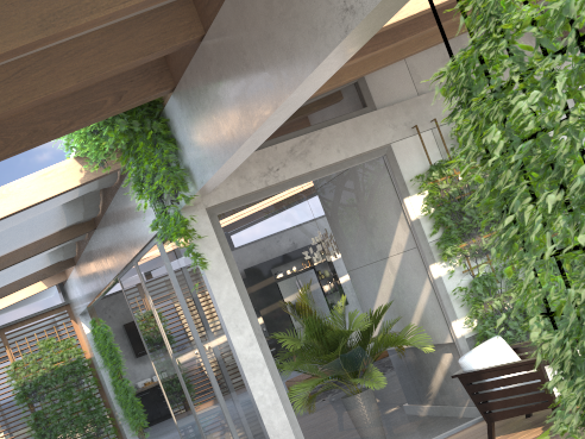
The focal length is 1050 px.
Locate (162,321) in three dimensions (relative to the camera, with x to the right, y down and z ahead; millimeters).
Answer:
(-1469, 1160, 11963)

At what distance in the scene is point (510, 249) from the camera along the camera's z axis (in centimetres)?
398

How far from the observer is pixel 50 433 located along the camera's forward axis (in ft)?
69.7

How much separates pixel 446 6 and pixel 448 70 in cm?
468

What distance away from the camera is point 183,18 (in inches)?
260

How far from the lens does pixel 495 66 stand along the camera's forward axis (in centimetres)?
394

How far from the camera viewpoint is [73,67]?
6.39m

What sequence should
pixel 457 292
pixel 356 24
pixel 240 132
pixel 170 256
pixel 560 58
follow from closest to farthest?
1. pixel 560 58
2. pixel 356 24
3. pixel 240 132
4. pixel 457 292
5. pixel 170 256

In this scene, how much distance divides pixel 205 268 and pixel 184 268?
1666mm

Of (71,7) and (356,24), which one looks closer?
(356,24)

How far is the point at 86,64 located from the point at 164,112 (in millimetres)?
1867

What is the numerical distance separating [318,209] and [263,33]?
3886 millimetres

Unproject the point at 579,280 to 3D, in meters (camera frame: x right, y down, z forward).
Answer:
(1.00, 0.21, 3.62)

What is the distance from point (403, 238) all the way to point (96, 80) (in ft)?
12.7

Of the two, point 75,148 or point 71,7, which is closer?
point 71,7

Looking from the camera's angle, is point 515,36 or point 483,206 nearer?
point 515,36

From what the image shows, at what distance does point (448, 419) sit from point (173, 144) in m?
3.54

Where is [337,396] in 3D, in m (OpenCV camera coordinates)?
(0.39, 1.55, 9.14)

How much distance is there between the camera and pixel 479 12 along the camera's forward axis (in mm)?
3659

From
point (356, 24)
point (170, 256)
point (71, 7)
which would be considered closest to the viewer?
point (356, 24)

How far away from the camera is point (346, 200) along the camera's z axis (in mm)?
9455

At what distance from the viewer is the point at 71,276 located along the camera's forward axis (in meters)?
19.4

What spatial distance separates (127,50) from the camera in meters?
6.49
